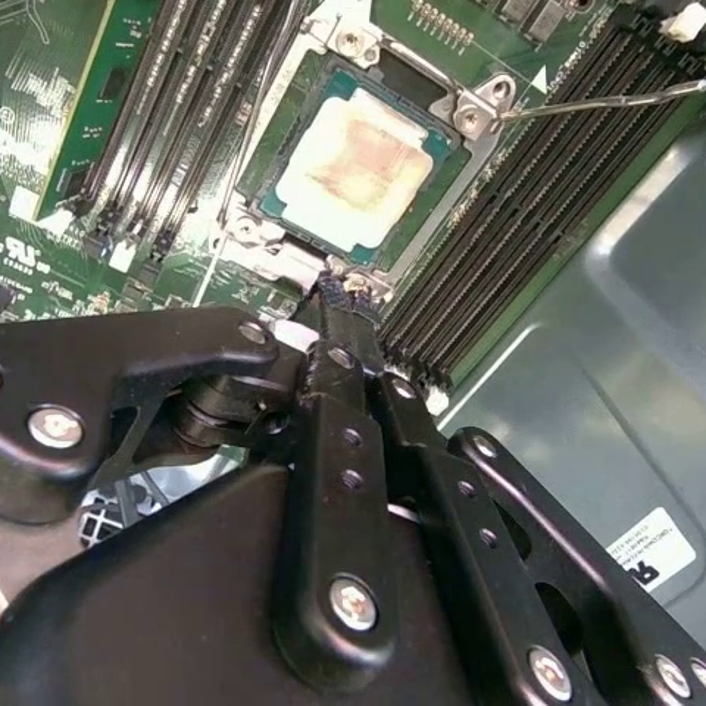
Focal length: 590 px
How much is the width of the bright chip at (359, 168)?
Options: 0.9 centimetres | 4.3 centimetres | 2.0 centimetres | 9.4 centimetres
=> 4.3 centimetres
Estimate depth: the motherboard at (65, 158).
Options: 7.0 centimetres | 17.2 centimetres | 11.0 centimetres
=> 17.2 centimetres
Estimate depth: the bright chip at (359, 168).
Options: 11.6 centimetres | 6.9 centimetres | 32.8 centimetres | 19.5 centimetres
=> 19.5 centimetres
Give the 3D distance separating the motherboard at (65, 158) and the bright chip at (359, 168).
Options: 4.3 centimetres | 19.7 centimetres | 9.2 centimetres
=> 9.2 centimetres
